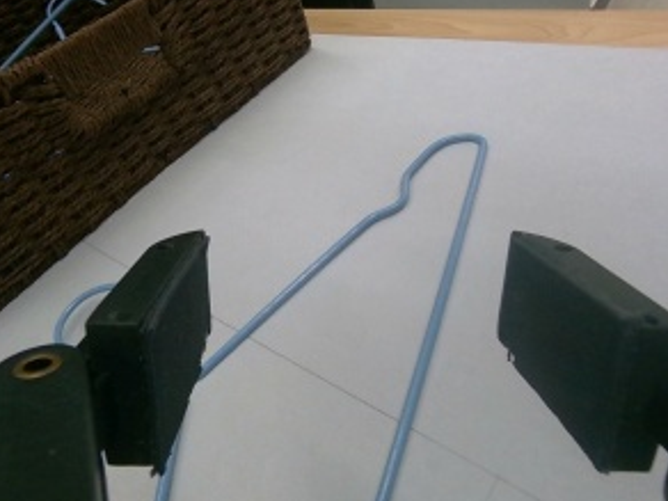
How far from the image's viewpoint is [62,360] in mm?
67

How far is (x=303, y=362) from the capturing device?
227mm

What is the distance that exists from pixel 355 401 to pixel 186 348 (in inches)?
5.38

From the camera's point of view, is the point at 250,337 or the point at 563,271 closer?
the point at 563,271

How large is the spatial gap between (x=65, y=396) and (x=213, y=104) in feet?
1.178

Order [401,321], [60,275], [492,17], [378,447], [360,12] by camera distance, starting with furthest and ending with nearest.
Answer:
1. [360,12]
2. [492,17]
3. [60,275]
4. [401,321]
5. [378,447]

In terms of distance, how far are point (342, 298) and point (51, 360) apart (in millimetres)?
185

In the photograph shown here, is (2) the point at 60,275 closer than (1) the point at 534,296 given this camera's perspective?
No

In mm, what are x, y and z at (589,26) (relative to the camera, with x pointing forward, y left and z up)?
(405, -205, 181)

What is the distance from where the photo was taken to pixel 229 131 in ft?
1.273

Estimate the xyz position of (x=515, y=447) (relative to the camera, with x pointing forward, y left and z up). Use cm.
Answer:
(18.2, -6.5, -7.0)

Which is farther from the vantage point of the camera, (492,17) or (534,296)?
(492,17)

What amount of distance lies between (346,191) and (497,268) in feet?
0.345

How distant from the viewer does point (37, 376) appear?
0.210 ft

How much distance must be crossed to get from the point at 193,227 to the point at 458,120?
0.185m

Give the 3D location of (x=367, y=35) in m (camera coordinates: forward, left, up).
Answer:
(0.492, -0.033, 0.214)

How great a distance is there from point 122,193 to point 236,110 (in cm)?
11.8

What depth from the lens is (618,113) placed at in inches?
11.53

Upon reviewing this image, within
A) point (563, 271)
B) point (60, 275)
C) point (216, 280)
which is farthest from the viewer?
point (60, 275)

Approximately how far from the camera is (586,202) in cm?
25.2

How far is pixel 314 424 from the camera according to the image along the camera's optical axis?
0.205 metres

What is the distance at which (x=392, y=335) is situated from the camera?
0.226 metres

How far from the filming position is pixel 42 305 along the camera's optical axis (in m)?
0.298
